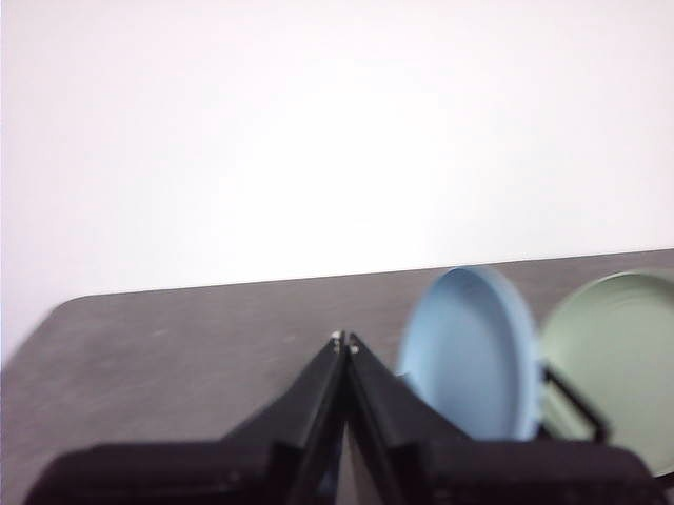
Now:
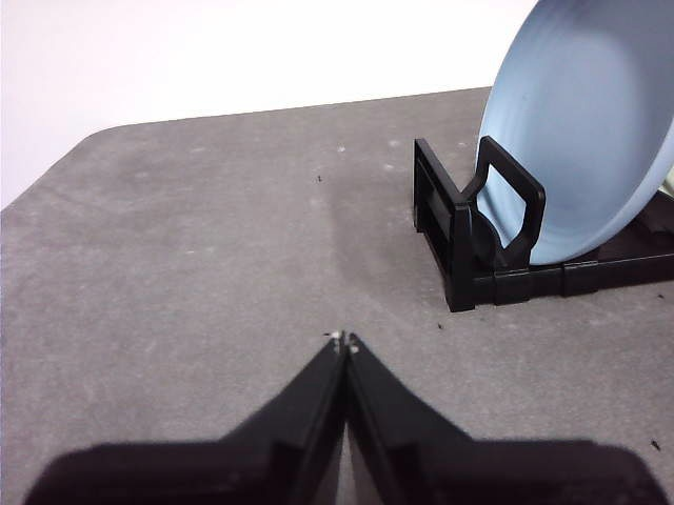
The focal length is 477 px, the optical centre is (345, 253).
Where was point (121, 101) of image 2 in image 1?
[90, 275]
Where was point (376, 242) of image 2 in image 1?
hidden
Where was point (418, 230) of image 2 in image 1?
hidden
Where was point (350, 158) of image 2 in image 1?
[295, 348]
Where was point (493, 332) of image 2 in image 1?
out of view
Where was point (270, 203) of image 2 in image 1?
[223, 402]
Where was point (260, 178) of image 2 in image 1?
[216, 369]
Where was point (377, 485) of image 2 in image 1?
on the gripper
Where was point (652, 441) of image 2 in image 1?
out of view
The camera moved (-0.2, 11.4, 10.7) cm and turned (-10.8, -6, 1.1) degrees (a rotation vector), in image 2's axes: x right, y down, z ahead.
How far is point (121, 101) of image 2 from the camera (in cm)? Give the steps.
Match in image 1: (90, 275)
Lens distortion: small
Without the rotation = (90, 275) rotated by (10.8, 6, -1.1) degrees = (149, 190)
Disparity in y = 190 - 101 = 89 px
Pixels from centre = 190 - 253 = -63 px
Depth = (focal length * move down - pixels from centre * move ahead) / disparity = (477 * 11.4 - (-63) * 10.7) / 89 = (5437.8 - (-674.1)) / 89 = 6111.9 / 89 = 68.7 cm
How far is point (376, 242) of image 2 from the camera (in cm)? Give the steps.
Match in image 1: hidden, so can't triangulate
Estimated depth ≈ 39.1 cm
